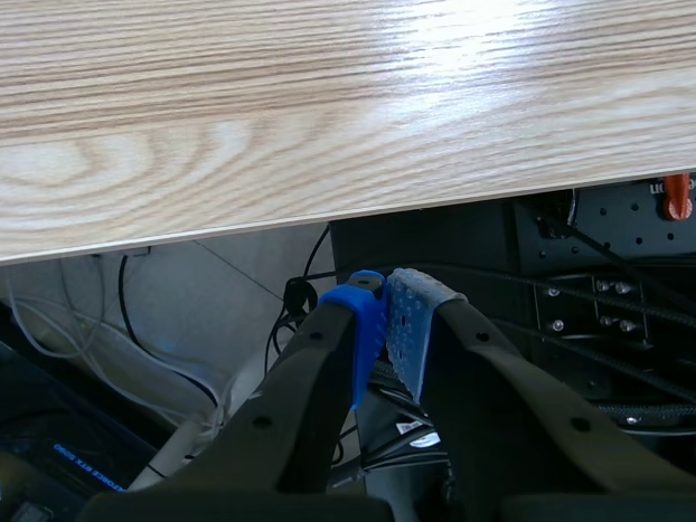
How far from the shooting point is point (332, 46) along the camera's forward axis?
0.479 feet

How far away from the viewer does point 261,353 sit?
872mm

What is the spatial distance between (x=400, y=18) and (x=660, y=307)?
312mm

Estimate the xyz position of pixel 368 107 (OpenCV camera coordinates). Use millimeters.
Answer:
(7, -51, 147)

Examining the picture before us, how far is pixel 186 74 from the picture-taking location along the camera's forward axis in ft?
0.47

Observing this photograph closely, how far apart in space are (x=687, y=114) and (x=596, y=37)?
4.3 cm

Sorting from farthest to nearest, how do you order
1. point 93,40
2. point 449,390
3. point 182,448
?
point 182,448
point 93,40
point 449,390

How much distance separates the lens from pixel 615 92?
15.3cm

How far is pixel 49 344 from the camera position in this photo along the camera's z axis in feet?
2.77

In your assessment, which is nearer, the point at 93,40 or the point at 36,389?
the point at 93,40

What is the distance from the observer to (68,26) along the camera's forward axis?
140 millimetres

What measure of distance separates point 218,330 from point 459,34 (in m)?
0.80

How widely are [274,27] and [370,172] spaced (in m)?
0.06

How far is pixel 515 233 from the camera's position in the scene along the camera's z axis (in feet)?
1.25

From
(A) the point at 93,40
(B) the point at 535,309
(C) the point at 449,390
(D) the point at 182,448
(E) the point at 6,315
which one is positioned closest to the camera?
(C) the point at 449,390

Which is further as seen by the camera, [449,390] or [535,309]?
[535,309]

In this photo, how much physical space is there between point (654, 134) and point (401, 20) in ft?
0.32

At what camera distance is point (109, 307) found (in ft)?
2.80

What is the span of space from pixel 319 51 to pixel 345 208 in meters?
0.05

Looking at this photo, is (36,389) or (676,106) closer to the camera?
(676,106)

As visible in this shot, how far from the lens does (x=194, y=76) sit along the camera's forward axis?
0.468 ft

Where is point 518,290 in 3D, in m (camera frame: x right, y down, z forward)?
(0.151, 0.026, 0.386)

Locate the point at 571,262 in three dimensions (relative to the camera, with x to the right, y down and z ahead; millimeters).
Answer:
(195, 1, 382)
